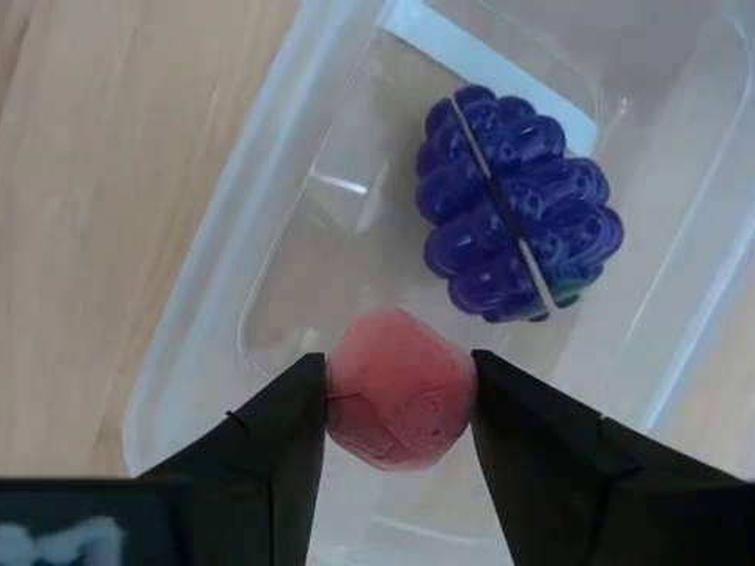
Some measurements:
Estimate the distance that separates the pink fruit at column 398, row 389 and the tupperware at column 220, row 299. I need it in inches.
Roughly 2.9 inches

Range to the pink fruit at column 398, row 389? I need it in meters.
Roughly 0.093 meters

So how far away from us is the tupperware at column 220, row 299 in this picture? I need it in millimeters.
Roughly 149 millimeters

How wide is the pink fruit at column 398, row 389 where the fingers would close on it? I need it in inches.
Roughly 1.1 inches

